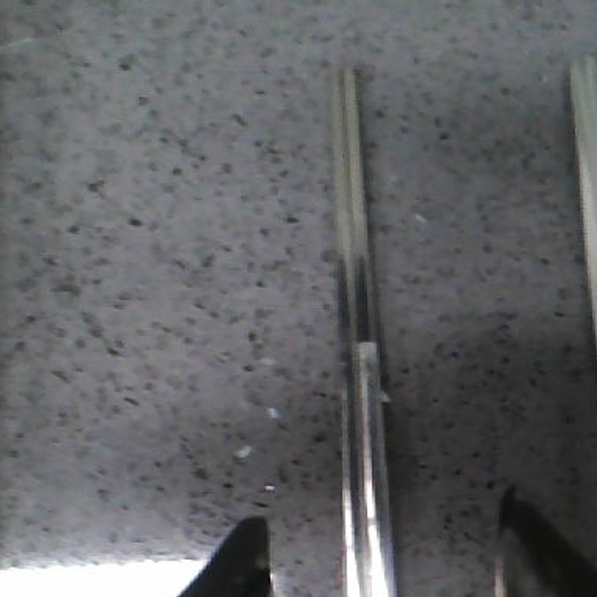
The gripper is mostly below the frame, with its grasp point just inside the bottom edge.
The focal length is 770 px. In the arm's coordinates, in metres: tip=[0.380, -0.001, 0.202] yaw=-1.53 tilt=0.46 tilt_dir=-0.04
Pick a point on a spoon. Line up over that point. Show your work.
Spoon: at (586, 113)
Where the gripper would land: (376, 510)
Offset right in the image ≈ 0.060 m
Offset up in the image ≈ 0.106 m
Image right, in the arm's axes = (cos(yaw), sin(yaw)) = (cos(-1.53), sin(-1.53)) = (0.041, -0.999)
Image up, in the arm's axes = (-sin(yaw), cos(yaw)) = (0.999, 0.041)
Move = offset right × image right + offset up × image up = 0.060 × (0.041, -0.999) + 0.106 × (0.999, 0.041) = (0.108, -0.056) m
Goal = tip + move = (0.380, -0.001) + (0.108, -0.056) = (0.488, -0.057) m
Length of the move = √(0.108² + (-0.056)²) = 0.122 m
Already lined up (within 0.02 m)? 0.122 ≥ 0.02, so no
